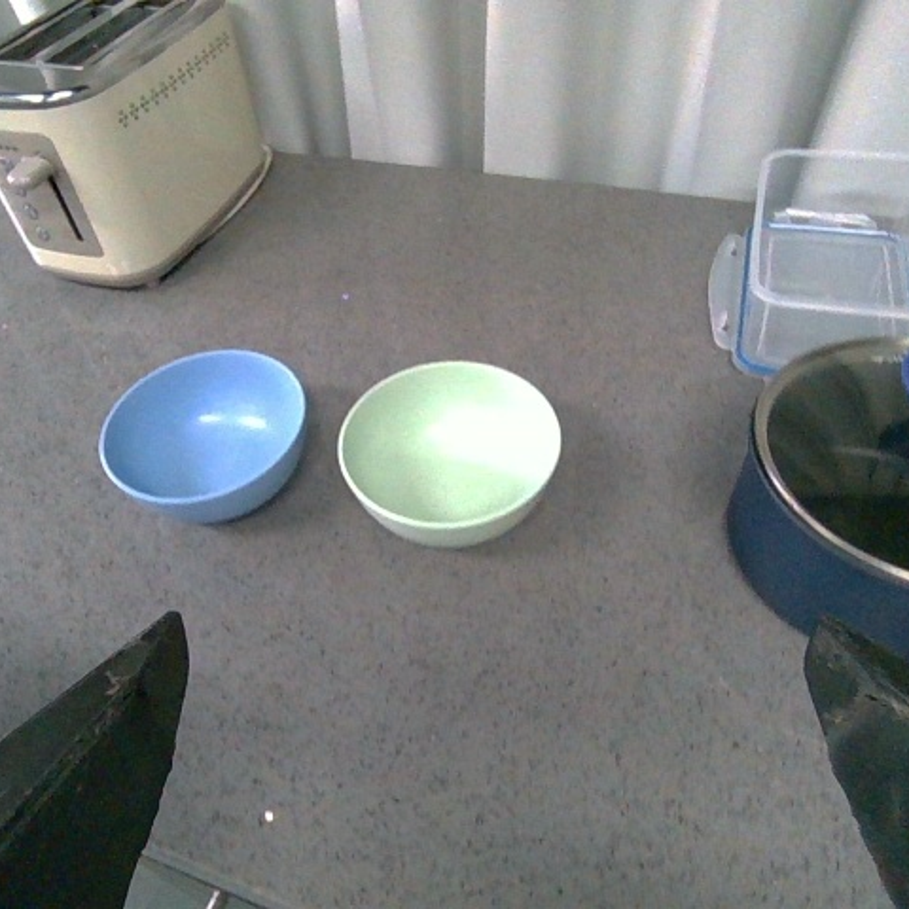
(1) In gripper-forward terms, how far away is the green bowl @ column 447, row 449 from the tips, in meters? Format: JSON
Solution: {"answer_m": 0.368}
